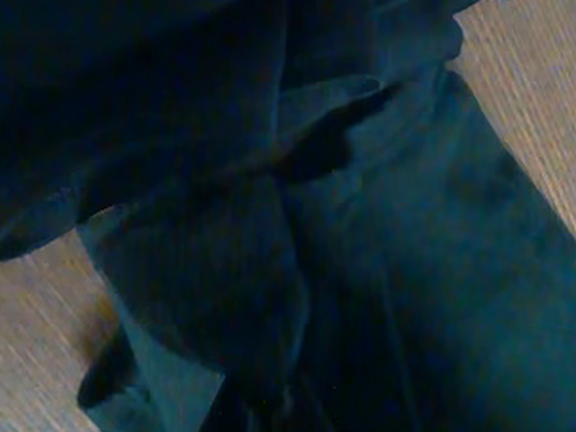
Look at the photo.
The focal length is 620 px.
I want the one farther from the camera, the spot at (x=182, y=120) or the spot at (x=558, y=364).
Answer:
The spot at (x=558, y=364)
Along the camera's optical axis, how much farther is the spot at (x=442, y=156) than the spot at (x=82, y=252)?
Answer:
41 millimetres
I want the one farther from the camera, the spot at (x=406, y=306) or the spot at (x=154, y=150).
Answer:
The spot at (x=406, y=306)
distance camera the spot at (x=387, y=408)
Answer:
197 millimetres
